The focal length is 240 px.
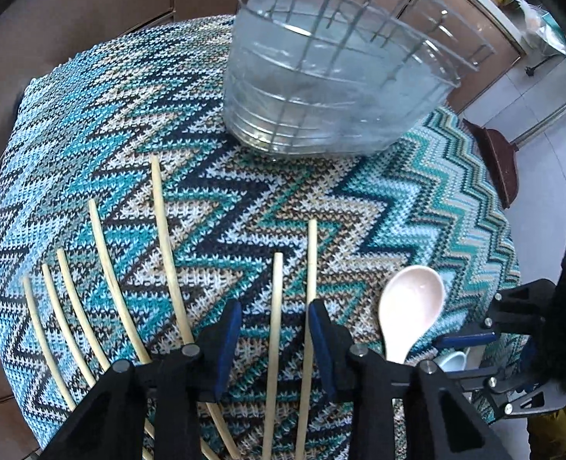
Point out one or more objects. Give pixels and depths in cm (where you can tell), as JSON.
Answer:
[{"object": "pink spoon", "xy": [409, 304], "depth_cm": 13.2}, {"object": "brown broom", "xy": [500, 164]}, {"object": "zigzag knitted cloth", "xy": [240, 184], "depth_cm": 14.2}]

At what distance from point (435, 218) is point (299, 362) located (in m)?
0.163

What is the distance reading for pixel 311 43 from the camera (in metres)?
0.069

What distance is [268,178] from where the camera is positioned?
148 mm

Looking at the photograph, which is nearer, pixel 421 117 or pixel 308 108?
pixel 308 108

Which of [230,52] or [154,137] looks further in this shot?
[154,137]

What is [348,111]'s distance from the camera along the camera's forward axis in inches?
4.49

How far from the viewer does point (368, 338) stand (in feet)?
0.436

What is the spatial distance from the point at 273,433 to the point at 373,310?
0.326 feet

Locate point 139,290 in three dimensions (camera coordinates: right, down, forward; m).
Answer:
(-0.078, 0.032, 0.109)

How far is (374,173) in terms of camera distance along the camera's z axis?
0.174 metres

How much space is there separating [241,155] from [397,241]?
0.408ft

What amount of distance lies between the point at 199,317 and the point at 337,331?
0.071m

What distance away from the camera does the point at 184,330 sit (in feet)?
0.351

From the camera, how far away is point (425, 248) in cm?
16.7

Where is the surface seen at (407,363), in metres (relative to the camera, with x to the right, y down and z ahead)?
(0.091, 0.094, 0.135)

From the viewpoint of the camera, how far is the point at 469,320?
6.32 inches

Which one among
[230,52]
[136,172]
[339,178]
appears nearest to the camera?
[230,52]
